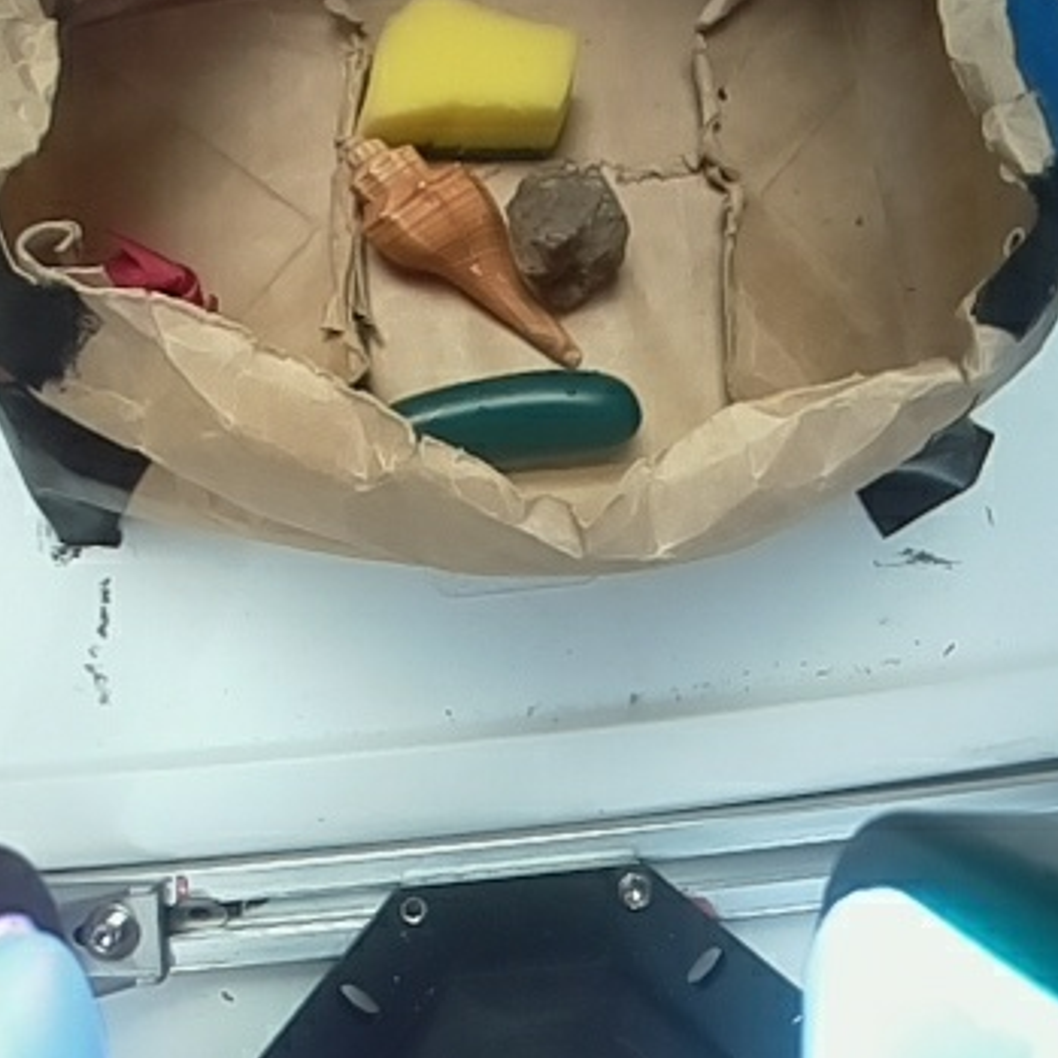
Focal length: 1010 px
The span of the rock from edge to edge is 3.2cm.
